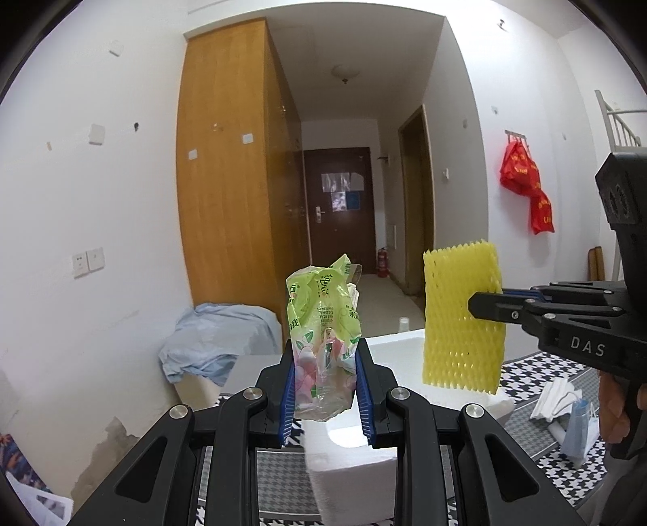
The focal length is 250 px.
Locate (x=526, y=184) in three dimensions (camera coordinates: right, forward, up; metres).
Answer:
(1.176, 1.021, 0.570)

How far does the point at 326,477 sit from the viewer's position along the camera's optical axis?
0.425 feet

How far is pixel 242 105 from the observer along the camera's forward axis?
112.6 centimetres

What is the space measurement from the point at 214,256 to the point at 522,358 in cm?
150.3

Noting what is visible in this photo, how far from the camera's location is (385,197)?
11.614ft

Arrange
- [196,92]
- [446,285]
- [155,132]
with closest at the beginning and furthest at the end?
[446,285] < [155,132] < [196,92]

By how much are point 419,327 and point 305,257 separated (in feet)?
5.364

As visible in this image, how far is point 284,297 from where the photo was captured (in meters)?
1.597

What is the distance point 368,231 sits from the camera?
12.544 feet

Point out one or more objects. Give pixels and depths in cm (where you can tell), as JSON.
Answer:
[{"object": "red bag", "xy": [526, 182], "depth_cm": 101.3}, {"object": "face masks", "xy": [576, 433]}, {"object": "tissue pack", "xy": [324, 324], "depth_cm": 11.4}]

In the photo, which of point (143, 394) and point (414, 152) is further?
point (414, 152)

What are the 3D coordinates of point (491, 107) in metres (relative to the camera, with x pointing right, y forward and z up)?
(1.022, 0.993, 1.075)

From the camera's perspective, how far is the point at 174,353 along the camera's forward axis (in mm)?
1010

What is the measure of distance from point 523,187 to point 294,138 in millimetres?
2399

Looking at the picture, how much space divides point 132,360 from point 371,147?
3.936m

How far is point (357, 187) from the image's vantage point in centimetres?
364.1

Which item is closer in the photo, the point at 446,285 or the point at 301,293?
the point at 301,293

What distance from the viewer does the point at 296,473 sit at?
261mm
